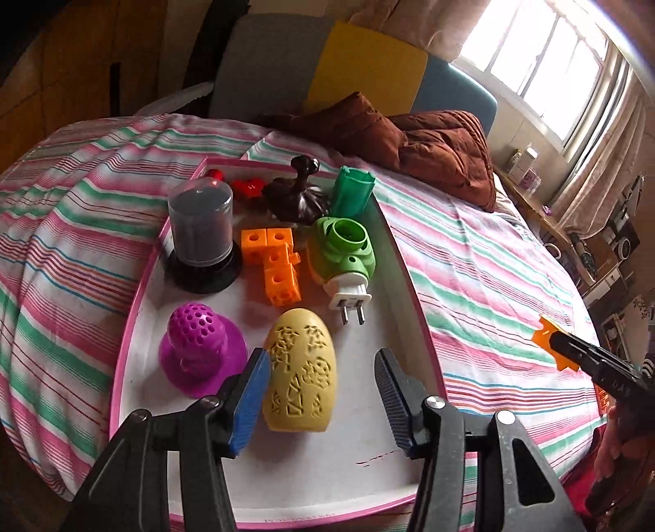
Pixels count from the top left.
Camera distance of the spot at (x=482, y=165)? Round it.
Roughly 0.46 metres from the viewpoint.
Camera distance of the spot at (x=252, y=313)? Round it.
Roughly 0.17 metres from the viewpoint.
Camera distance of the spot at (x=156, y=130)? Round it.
Roughly 0.31 metres from the viewpoint.
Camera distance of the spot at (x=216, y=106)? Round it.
Roughly 0.74 metres from the viewpoint.
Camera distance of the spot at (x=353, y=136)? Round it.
Roughly 0.36 metres from the viewpoint.
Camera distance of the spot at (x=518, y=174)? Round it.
Roughly 0.86 metres from the viewpoint.
